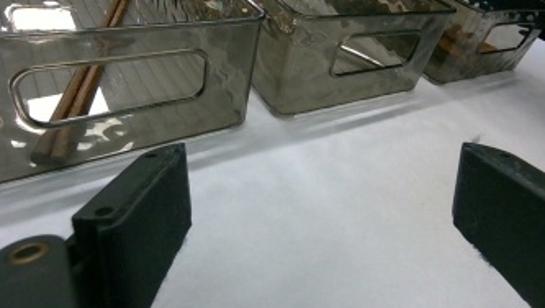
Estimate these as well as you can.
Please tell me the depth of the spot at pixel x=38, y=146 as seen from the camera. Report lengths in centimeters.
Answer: 17.1 cm
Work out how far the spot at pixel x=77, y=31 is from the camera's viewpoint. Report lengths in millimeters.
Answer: 145 mm
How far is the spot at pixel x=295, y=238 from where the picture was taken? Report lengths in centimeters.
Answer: 18.2 cm
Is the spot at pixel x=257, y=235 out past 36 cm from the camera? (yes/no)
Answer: No
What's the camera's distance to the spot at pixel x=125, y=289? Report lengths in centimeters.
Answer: 7.0 cm
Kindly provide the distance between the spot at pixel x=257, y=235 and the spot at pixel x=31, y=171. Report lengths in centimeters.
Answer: 11.3 cm
